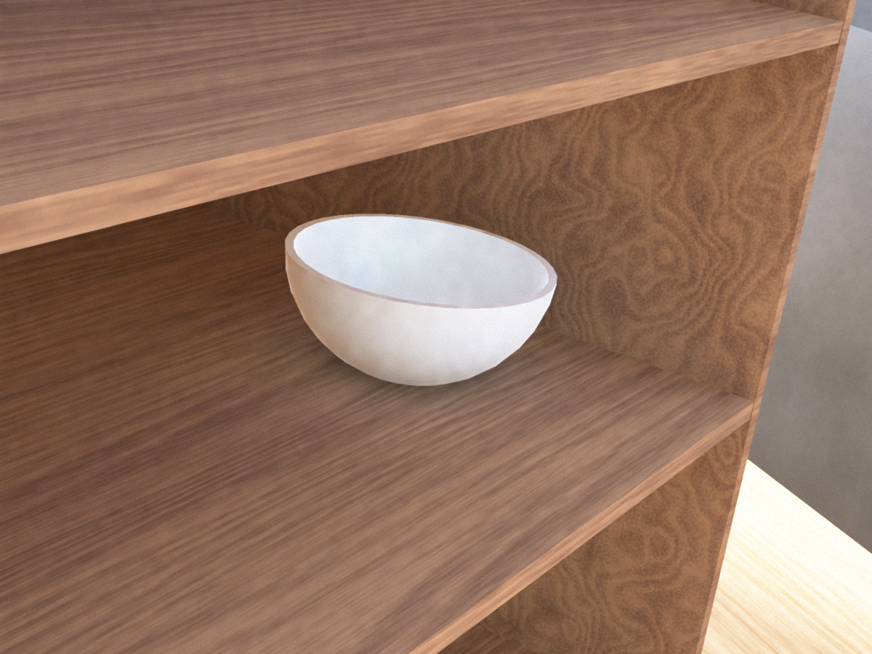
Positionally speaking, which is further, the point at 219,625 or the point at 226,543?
the point at 226,543

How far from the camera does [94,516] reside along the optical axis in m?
0.415

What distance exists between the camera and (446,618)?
1.286ft

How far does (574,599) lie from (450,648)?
55mm

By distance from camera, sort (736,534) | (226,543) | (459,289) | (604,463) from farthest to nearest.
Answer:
1. (736,534)
2. (459,289)
3. (604,463)
4. (226,543)

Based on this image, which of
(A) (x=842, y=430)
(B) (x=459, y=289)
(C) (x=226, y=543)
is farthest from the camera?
(A) (x=842, y=430)

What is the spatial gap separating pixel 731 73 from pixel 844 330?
1.589ft

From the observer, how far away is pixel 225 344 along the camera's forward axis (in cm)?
53.8

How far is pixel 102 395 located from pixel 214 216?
0.196 meters

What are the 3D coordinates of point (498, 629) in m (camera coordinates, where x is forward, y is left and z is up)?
(0.646, -0.026, -0.127)

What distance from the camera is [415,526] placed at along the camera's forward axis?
43.5 cm

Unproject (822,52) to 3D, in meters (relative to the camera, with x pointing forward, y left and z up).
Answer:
(0.515, -0.129, 0.092)

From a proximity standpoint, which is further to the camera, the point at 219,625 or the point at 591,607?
the point at 591,607

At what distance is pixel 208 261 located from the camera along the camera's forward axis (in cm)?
61.5

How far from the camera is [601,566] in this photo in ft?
2.003

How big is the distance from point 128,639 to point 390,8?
17.6 centimetres

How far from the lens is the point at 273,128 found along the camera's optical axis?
0.276m

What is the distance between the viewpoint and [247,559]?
0.405 metres

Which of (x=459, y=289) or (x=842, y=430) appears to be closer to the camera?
(x=459, y=289)

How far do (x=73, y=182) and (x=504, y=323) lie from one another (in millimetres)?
283

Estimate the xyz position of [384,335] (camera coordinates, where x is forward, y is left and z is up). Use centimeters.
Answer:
(49.6, 1.6, -0.3)

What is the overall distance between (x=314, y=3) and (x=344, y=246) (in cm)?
17.4

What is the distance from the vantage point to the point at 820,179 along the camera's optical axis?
0.997 metres
